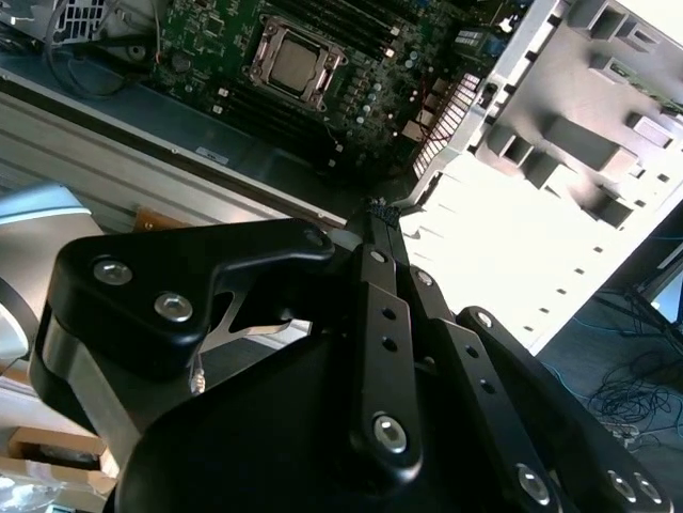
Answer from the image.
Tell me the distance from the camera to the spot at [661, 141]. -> ~507 millimeters
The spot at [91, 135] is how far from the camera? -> ~525 millimeters
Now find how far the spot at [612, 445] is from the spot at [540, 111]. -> ~496 millimeters
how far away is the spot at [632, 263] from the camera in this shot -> ~1430 millimeters
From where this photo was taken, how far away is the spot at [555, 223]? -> ~581 millimeters
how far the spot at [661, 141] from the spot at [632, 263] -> ~1119 millimeters
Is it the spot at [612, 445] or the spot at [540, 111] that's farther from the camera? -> The spot at [540, 111]
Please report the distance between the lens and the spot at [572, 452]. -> ~86 millimeters
